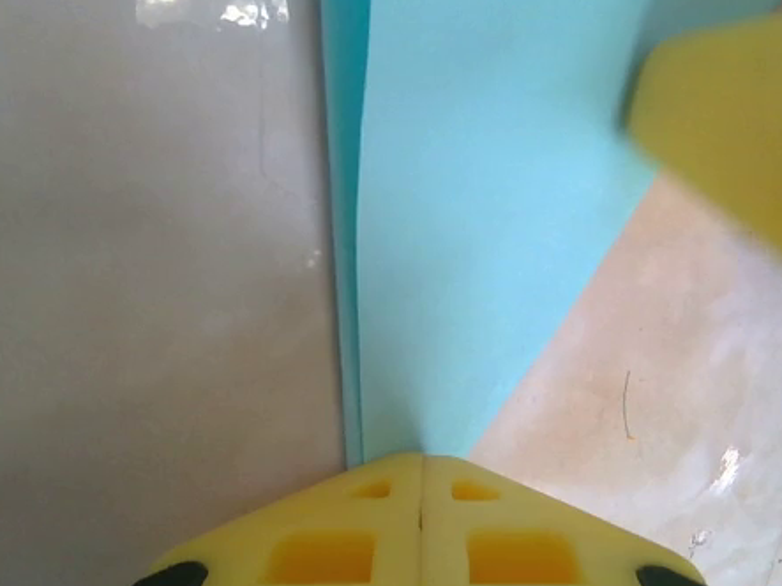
<question>Please check if the fingers are aligned to the paper seen at 481,73 within 0.02 m. Answer yes or no.</question>
<answer>No</answer>
<question>what is distance of the paper seen at 481,73 to the camera
Use m. No need to be exact.</question>
<answer>Approximately 0.08 m</answer>
